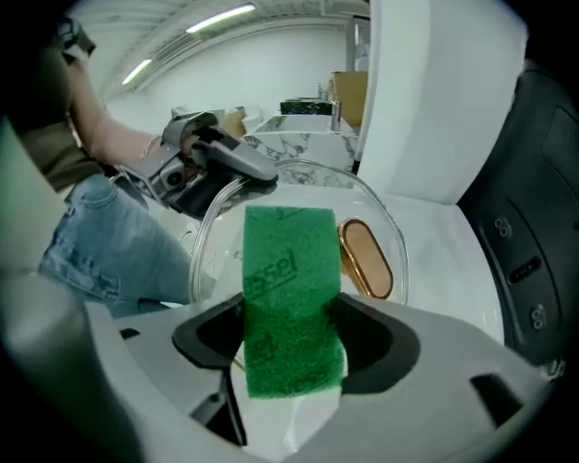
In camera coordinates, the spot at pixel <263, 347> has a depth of 84 mm.
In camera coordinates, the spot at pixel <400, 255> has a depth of 211 mm.
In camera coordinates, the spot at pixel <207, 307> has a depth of 71 mm.
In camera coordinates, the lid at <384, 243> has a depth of 215 mm.
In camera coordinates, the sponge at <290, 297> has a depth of 95 mm.
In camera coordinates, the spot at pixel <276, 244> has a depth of 101 mm.
